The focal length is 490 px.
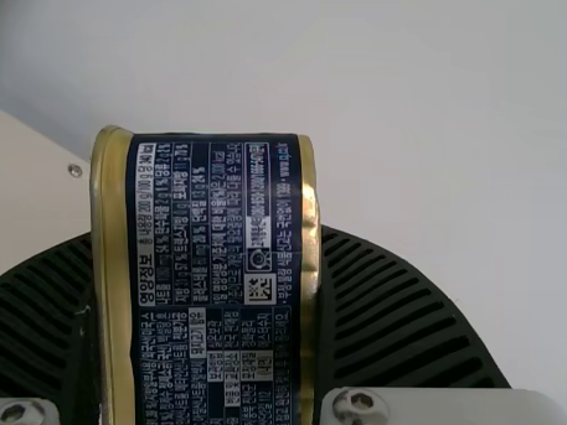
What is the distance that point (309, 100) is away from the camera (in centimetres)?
44.6

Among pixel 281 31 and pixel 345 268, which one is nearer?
pixel 345 268

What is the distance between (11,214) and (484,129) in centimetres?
42.3

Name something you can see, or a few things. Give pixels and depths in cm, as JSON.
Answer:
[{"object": "can", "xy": [214, 327], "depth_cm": 10.3}]

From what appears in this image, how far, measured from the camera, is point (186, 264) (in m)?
0.102

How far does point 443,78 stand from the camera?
1.440ft

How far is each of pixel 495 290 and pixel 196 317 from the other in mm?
583

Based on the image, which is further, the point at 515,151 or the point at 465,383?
the point at 515,151

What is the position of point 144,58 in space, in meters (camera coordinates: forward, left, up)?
(0.412, 0.119, 0.132)

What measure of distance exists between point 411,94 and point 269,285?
0.383m

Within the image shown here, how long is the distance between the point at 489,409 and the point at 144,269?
0.225 feet

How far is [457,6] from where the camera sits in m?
0.402

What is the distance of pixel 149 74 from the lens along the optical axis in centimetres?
42.1

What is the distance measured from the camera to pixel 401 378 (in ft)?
0.269

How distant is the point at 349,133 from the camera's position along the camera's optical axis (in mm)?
471

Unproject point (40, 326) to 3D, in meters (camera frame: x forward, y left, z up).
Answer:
(0.088, 0.046, -0.022)

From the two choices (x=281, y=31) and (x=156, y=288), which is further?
(x=281, y=31)

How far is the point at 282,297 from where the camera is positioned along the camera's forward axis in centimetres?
10.5
